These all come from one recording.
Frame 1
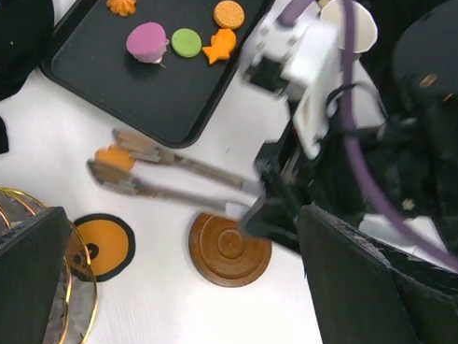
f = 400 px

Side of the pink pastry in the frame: left.
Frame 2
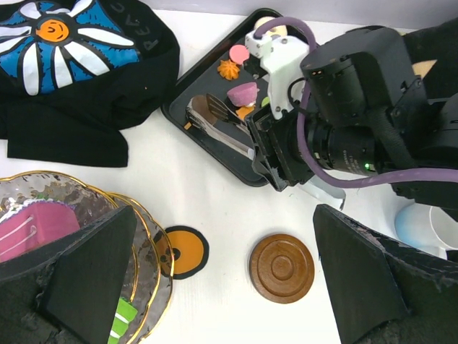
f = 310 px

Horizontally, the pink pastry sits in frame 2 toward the left.
